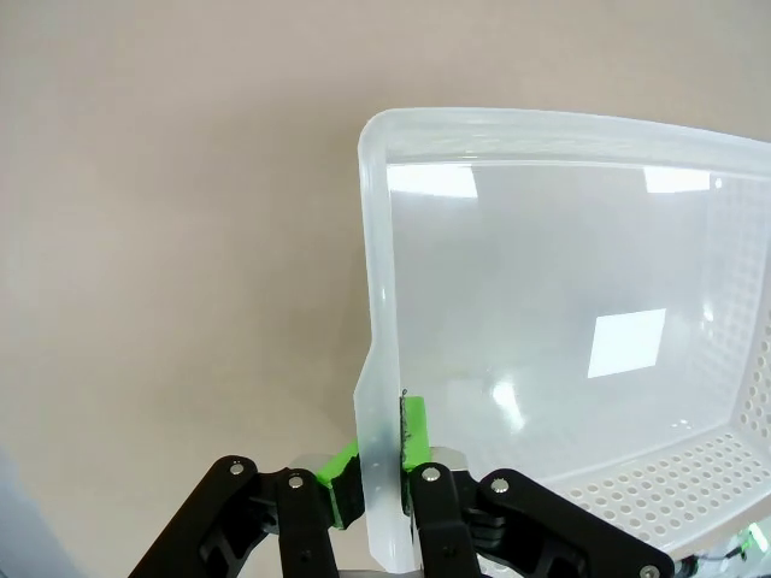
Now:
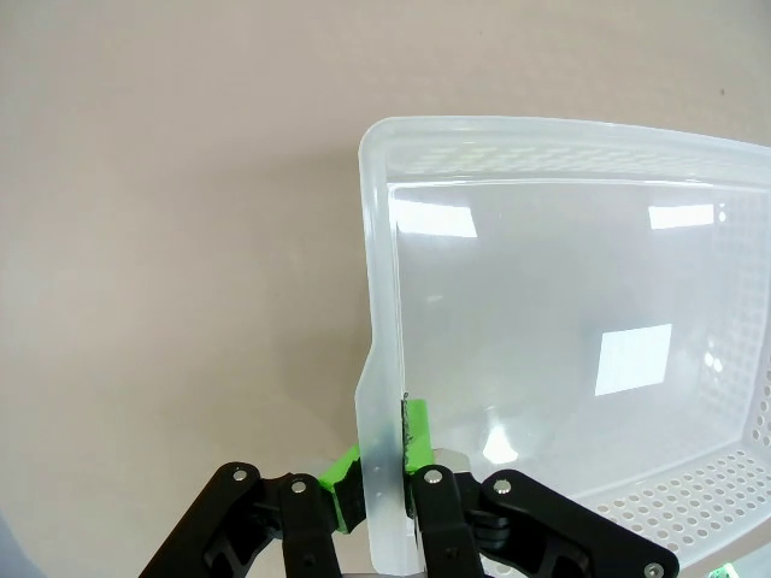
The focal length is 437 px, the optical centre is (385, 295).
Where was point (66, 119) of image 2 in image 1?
[148, 93]
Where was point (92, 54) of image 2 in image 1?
[178, 16]
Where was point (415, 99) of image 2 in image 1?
[569, 87]
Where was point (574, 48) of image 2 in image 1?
[692, 49]
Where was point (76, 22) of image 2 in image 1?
out of view
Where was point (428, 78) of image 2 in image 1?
[579, 68]
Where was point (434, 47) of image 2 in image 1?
[582, 37]
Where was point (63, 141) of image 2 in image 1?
[145, 118]
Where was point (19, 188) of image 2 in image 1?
[83, 177]
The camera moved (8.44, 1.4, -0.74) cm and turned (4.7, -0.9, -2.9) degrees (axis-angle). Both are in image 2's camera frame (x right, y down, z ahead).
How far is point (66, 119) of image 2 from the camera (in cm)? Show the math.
Same point in image 1: (148, 93)
Lens distortion: too large to triangulate
Estimated depth ≈ 20.8 cm
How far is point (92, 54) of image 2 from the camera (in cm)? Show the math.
Same point in image 1: (178, 16)
Lens distortion: too large to triangulate
Estimated depth ≈ 19.7 cm
